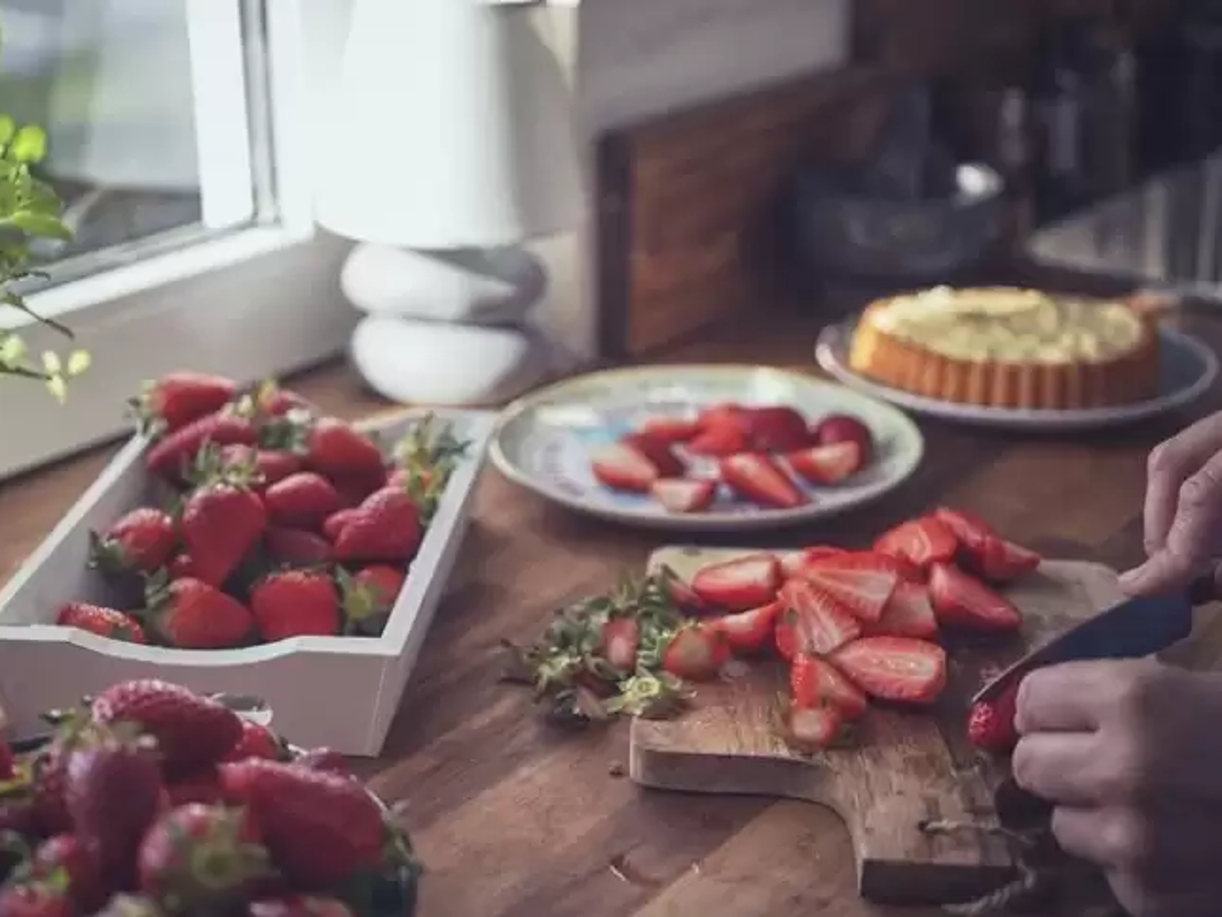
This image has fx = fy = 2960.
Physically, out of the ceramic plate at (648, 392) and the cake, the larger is the ceramic plate.
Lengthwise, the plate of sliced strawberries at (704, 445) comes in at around 0.8 ft.
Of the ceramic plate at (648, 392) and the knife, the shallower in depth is the knife.
